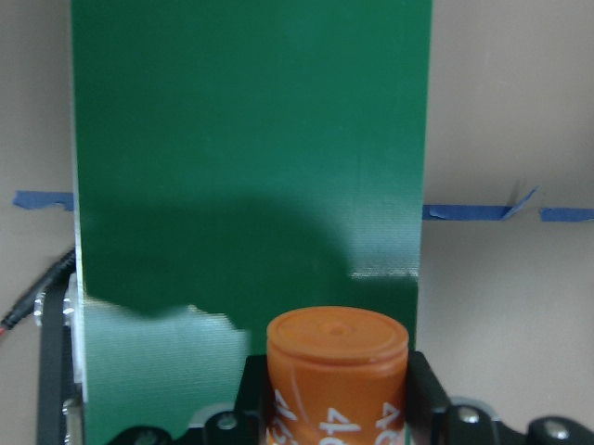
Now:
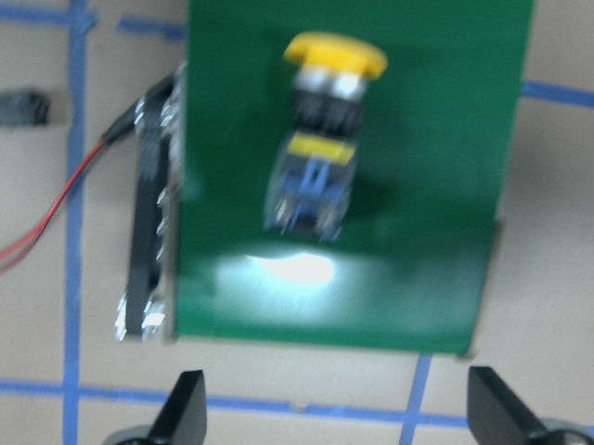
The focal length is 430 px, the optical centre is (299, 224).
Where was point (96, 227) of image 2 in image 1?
[7, 411]
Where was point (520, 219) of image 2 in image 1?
[444, 330]
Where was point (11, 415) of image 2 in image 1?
out of view
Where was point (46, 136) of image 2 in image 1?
out of view
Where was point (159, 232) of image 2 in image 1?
[67, 441]
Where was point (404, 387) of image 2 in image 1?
out of view
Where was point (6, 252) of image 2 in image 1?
out of view
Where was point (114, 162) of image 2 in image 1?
[20, 341]
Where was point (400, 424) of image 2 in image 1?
out of view
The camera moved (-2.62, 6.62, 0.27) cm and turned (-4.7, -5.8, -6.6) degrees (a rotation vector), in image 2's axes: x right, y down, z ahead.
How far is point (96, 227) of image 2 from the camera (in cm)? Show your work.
Match in image 1: (7, 411)
Lens distortion: small
Without the rotation = (7, 411) rotated by (4.7, 5.8, 6.6) degrees = (58, 332)
Disparity in y = 332 - 227 = 105 px
Pixels from centre = 332 - 224 = 108 px
Depth = (focal length * move down - pixels from centre * move ahead) / disparity = (430 * 6.62 - 108 * 0.27) / 105 = (2846.6 - 29.16) / 105 = 2817.44 / 105 = 26.8 cm
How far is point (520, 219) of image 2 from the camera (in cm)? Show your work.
Match in image 1: (444, 330)
Lens distortion: small
Without the rotation = (444, 330) rotated by (4.7, 5.8, 6.6) degrees = (479, 315)
Disparity in y = 315 - 219 = 96 px
Pixels from centre = 315 - 224 = 91 px
Depth = (focal length * move down - pixels from centre * move ahead) / disparity = (430 * 6.62 - 91 * 0.27) / 96 = (2846.6 - 24.57) / 96 = 2822.03 / 96 = 29.4 cm
